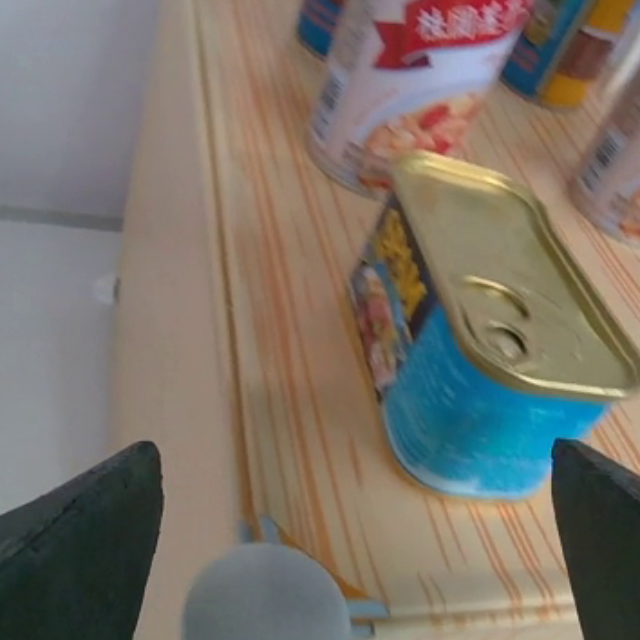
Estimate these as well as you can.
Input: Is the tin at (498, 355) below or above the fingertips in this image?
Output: above
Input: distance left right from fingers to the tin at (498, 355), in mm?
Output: right 33mm
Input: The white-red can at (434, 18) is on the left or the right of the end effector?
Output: right
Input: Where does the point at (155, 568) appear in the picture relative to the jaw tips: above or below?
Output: below
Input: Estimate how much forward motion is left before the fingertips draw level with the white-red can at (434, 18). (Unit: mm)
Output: about 167mm
